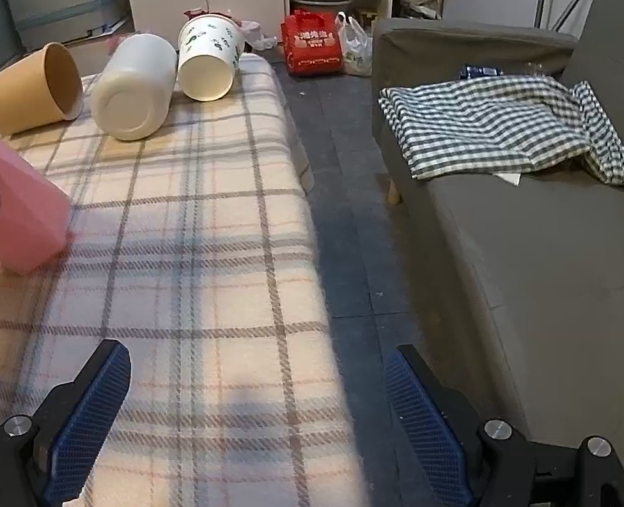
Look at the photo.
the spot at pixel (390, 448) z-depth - 0.641 meters
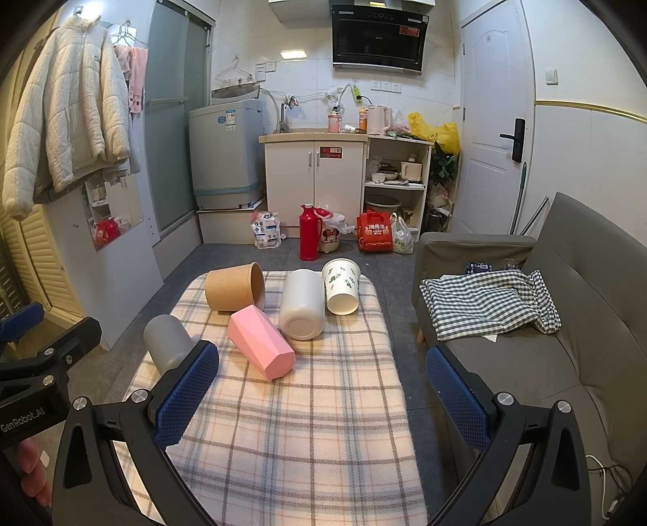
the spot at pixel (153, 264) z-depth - 1.269 meters
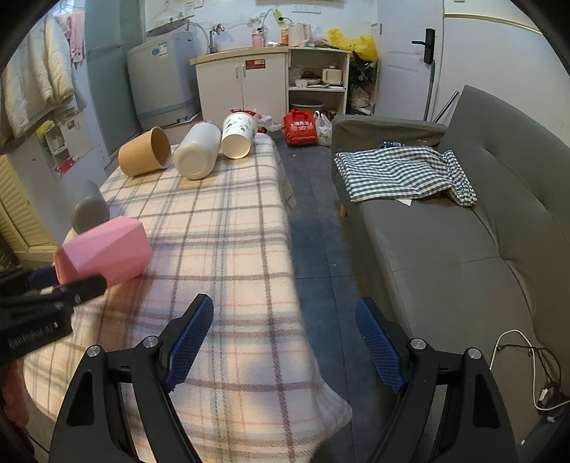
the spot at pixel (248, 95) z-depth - 1.444 meters
